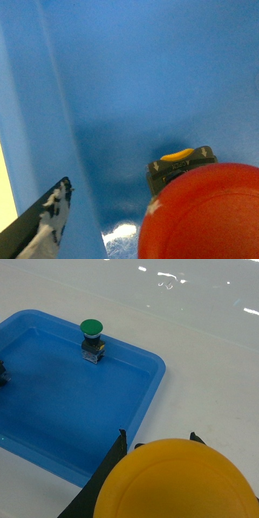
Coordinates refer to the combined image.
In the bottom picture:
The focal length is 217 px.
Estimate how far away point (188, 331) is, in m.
0.52
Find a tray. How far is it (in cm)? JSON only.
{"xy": [69, 405], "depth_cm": 35.3}
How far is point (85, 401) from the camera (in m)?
0.36
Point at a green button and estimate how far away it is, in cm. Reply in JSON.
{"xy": [91, 334], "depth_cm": 35.9}
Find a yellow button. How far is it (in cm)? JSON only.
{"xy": [177, 483], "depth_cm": 6.5}
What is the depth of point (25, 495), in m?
0.27
